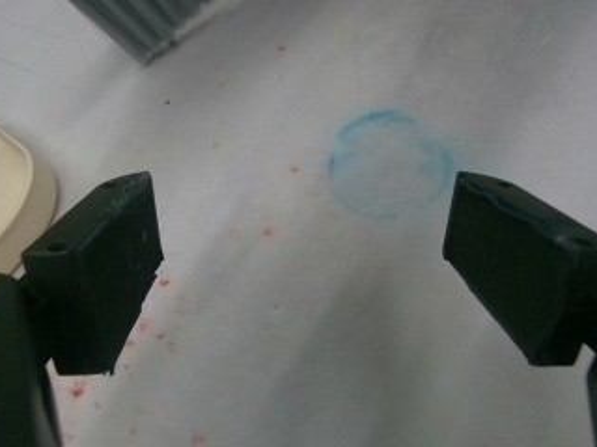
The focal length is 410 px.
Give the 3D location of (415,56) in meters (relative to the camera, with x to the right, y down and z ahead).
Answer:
(0.050, -0.072, 0.176)

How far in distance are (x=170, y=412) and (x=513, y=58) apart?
18.5cm

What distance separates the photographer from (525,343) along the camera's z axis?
3.34 inches

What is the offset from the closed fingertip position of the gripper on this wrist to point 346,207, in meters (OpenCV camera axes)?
(0.017, -0.001, 0.045)

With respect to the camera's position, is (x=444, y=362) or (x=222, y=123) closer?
(x=444, y=362)

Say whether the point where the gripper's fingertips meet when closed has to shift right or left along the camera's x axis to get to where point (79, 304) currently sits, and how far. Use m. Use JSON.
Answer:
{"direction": "left", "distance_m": 0.040}

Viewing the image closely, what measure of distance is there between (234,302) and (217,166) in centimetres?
6.3

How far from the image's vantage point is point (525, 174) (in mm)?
142

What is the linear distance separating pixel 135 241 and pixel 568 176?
13.7 centimetres

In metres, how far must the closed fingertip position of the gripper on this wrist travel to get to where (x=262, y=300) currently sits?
0.051

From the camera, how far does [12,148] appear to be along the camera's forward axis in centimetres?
21.0

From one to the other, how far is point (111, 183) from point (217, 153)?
8.4 centimetres

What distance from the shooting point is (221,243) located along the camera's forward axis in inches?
6.28

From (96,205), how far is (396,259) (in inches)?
3.76

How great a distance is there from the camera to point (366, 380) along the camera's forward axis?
0.411ft

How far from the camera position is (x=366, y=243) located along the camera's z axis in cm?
14.5

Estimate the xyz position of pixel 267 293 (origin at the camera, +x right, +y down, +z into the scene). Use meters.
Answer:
(-0.011, 0.025, 0.146)

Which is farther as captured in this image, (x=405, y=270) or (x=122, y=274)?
(x=405, y=270)

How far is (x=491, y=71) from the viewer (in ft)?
0.536

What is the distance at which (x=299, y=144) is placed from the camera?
171mm

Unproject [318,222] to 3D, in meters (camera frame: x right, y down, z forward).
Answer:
(0.007, 0.000, 0.153)

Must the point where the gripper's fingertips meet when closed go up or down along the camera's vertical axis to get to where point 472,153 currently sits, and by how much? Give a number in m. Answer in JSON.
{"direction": "up", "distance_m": 0.021}

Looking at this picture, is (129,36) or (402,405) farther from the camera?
(129,36)

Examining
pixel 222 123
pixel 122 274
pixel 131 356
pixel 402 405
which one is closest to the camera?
pixel 122 274

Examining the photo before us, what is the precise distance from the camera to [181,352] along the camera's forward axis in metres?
0.143

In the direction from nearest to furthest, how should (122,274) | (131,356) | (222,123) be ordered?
(122,274) < (131,356) < (222,123)
